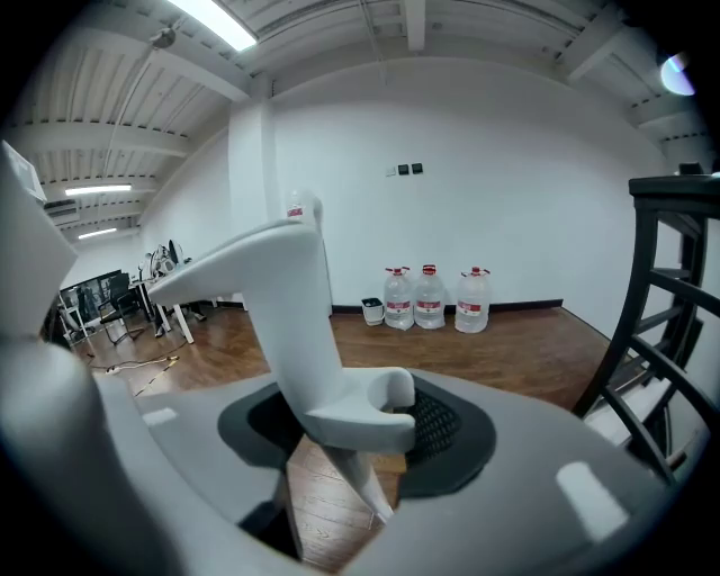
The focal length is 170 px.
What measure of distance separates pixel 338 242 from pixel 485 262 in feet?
4.758

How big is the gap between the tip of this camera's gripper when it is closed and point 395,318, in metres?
1.414

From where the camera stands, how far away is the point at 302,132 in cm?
140.8

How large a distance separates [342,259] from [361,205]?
0.564 metres

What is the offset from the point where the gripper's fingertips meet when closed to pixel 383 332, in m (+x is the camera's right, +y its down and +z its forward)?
(0.243, 0.370, 1.326)

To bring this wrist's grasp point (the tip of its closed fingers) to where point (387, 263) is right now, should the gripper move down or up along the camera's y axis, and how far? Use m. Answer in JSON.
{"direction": "up", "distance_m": 0.247}

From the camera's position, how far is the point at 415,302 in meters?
1.444

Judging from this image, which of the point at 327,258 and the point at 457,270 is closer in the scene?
the point at 457,270

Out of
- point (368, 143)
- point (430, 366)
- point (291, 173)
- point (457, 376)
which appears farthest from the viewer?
point (291, 173)

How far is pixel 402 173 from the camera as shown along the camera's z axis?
1.340 m

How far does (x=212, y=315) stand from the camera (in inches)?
82.41

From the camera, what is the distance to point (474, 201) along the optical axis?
1.244 meters

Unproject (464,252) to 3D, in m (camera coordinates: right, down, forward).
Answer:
(0.996, -0.289, 1.398)

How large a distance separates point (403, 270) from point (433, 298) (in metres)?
0.354

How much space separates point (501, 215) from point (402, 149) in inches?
42.59

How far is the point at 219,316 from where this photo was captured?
6.672 ft

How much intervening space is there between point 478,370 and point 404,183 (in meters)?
1.561

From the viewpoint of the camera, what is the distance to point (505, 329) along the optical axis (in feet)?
3.792

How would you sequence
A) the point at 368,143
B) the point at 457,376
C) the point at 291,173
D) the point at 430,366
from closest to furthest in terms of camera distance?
the point at 457,376 < the point at 430,366 < the point at 368,143 < the point at 291,173

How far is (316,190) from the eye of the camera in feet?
5.172

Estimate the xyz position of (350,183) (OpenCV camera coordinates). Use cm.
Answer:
(-5.2, -95.3, 148.0)

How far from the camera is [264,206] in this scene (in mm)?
1492

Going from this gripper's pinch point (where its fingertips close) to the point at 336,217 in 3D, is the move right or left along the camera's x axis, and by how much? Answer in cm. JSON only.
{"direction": "left", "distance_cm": 18.1}

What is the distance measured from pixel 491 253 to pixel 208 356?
9.138ft

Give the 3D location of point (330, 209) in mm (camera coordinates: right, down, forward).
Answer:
(-256, -739, 1602)

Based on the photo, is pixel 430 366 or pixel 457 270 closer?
pixel 430 366
